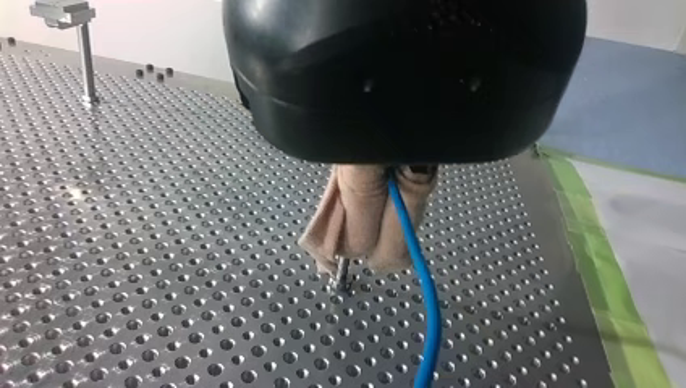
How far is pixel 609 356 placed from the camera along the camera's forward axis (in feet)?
1.16

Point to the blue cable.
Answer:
[432, 311]

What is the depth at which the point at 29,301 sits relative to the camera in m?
0.31

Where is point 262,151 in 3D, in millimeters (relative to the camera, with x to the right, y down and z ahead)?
(-94, -64, 539)

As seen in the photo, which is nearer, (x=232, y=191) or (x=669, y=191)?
(x=232, y=191)

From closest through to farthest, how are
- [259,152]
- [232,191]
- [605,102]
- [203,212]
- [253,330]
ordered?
[253,330] → [203,212] → [232,191] → [259,152] → [605,102]

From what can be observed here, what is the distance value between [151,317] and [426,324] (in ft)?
0.61

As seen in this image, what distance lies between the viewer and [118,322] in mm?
311

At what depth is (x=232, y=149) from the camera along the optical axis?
0.53 m

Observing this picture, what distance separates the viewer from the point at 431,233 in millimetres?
452

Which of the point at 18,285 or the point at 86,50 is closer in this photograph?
the point at 18,285

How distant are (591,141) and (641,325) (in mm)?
407

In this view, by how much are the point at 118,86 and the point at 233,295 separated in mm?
417

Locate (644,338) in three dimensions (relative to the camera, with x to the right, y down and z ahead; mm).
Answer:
(226, 99, 376)

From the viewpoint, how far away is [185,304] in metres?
0.33

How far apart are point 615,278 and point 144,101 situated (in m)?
0.55

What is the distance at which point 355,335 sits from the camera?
0.33 meters

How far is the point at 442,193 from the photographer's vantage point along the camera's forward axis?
0.52 meters
